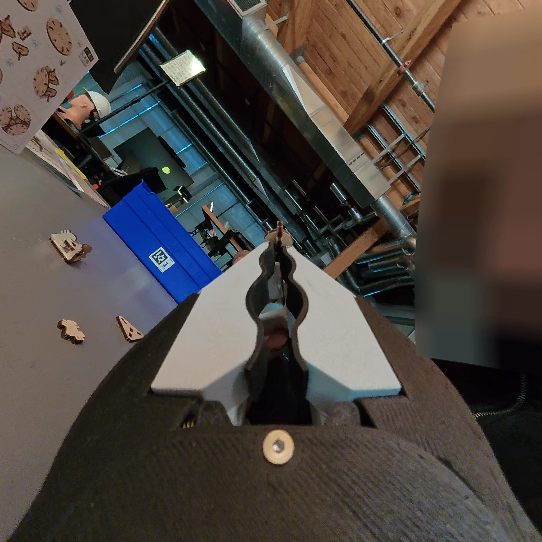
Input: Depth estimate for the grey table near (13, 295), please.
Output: 0.145 metres.
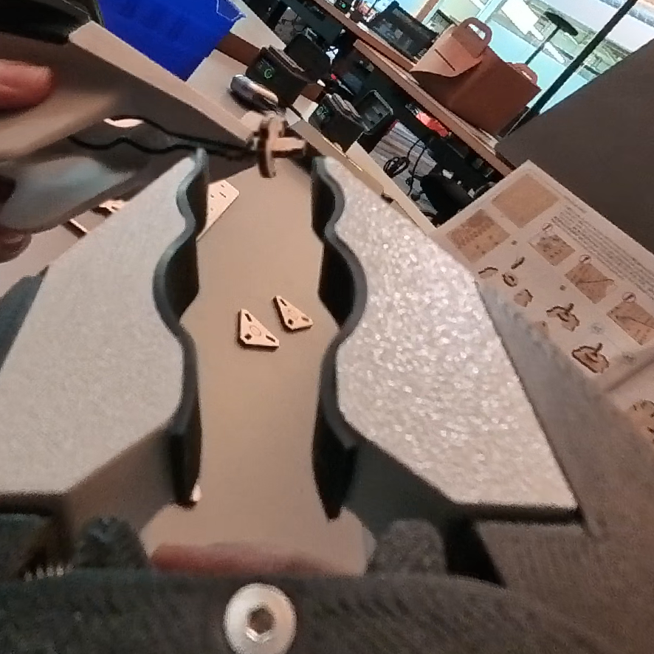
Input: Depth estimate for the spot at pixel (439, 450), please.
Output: 0.074 metres.
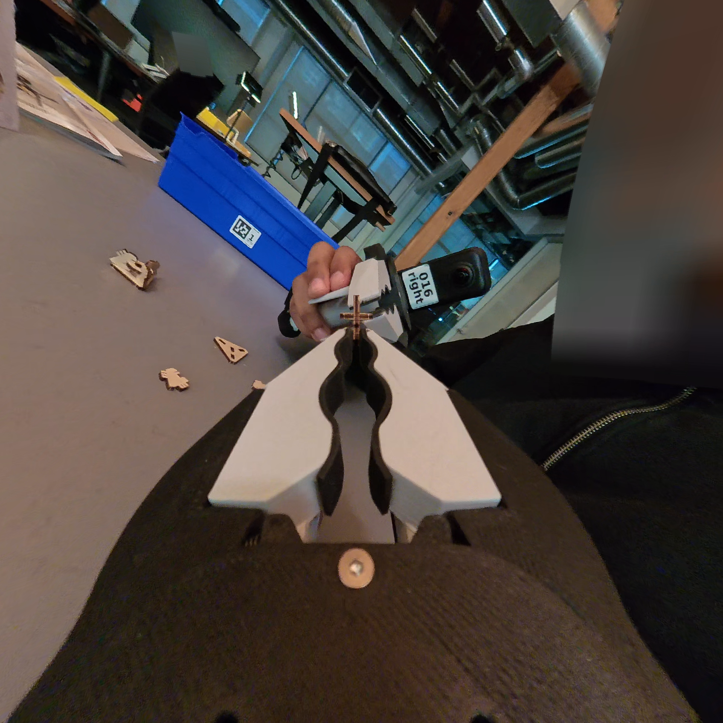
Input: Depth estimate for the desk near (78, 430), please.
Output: 0.129 metres.
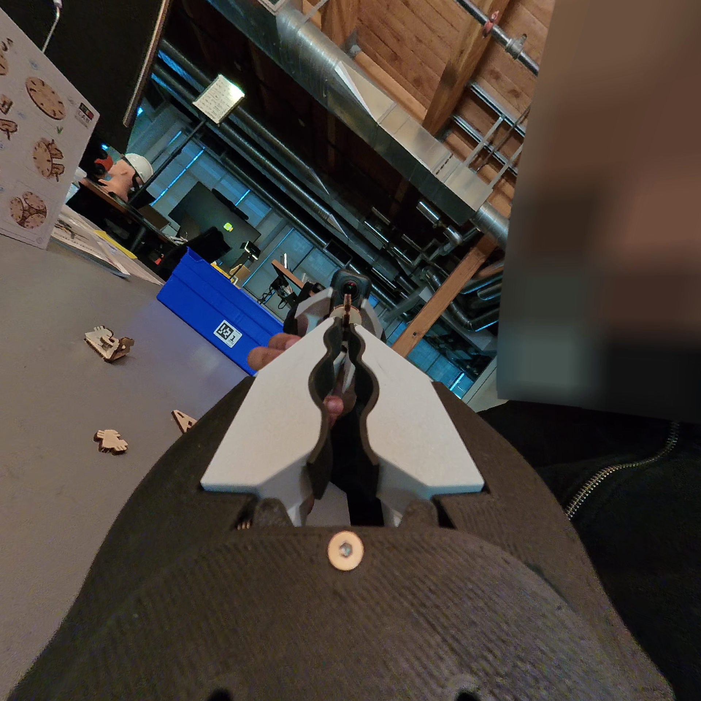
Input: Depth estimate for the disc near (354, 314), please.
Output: 0.152 metres.
